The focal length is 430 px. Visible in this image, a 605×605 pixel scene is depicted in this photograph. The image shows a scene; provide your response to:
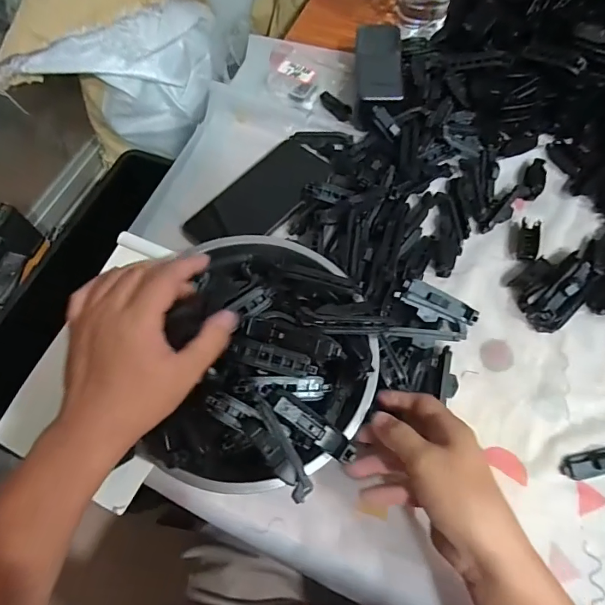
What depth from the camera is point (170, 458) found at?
0.302m

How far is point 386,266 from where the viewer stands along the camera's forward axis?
397mm

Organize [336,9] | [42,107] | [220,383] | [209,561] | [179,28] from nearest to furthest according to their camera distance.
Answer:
[220,383]
[209,561]
[336,9]
[179,28]
[42,107]

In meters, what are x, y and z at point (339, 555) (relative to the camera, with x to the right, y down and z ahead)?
(0.028, 0.195, 0.331)

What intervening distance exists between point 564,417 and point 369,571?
0.680ft

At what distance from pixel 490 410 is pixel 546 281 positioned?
13.8 centimetres

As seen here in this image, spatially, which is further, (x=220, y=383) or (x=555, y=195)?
(x=555, y=195)

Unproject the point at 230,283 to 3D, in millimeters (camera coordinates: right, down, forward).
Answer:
(-67, -18, 395)

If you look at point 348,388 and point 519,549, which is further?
point 348,388

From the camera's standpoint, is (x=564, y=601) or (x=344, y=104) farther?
(x=344, y=104)

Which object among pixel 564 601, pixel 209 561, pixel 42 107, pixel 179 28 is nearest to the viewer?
pixel 564 601

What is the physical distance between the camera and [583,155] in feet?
1.542

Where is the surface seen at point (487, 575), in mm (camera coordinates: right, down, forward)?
(106, 157, 246)

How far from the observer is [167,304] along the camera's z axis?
269mm

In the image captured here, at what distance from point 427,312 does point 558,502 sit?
0.595 ft

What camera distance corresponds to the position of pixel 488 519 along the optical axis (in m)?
0.251

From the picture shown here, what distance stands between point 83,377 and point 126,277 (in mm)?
67

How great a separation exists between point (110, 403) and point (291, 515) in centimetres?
17.4

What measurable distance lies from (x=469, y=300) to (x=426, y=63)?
1.012ft

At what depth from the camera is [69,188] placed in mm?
1165

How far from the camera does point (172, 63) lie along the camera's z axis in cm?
96.1

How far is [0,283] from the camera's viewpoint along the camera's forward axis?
38.08 inches

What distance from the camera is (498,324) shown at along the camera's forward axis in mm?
409
